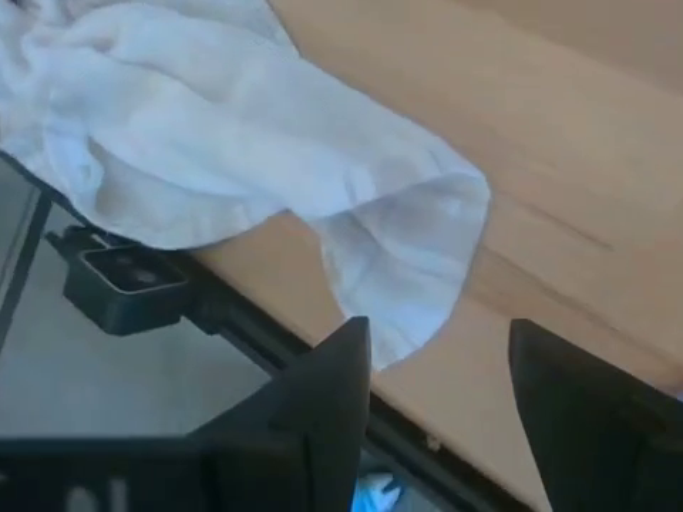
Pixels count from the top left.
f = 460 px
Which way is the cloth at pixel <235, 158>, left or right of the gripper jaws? left
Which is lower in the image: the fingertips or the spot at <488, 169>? the fingertips
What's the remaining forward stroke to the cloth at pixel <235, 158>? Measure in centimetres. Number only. 11.4
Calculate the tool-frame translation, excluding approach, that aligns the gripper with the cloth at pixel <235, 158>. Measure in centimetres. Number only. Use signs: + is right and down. (-8.7, -2.4)
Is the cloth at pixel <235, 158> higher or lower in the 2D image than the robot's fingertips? higher
